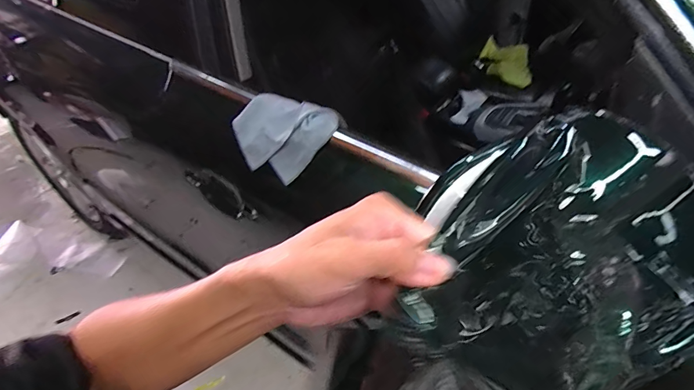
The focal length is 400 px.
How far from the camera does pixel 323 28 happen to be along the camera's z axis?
1.275 metres

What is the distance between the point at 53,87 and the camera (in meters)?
1.499

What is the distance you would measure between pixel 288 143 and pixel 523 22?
1.781 m

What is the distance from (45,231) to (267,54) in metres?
1.548

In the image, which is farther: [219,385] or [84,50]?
[219,385]

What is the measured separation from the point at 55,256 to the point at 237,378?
112.1 cm

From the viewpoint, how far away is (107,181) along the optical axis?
1858 mm

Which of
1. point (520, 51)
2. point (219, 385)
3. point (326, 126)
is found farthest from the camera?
point (520, 51)

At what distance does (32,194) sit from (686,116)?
2.597 meters

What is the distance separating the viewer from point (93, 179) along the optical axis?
5.927ft

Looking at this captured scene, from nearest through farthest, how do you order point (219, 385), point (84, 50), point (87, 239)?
point (84, 50) → point (219, 385) → point (87, 239)

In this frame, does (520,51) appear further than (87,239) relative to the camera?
No

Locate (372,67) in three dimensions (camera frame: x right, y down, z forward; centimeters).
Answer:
(9.1, -46.1, 144.2)

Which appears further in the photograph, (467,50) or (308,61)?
(467,50)

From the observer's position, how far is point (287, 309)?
0.792ft

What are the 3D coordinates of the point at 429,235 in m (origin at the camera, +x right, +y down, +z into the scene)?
(0.047, 0.023, 0.226)

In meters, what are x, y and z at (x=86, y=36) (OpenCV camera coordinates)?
(-0.685, -0.418, 1.048)

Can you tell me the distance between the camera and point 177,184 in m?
1.916

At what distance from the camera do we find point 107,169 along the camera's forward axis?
182.3 cm

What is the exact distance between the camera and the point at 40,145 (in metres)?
1.647

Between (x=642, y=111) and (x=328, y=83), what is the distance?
3.472 feet

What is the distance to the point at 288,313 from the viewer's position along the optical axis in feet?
0.802

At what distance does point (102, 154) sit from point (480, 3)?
1870 millimetres
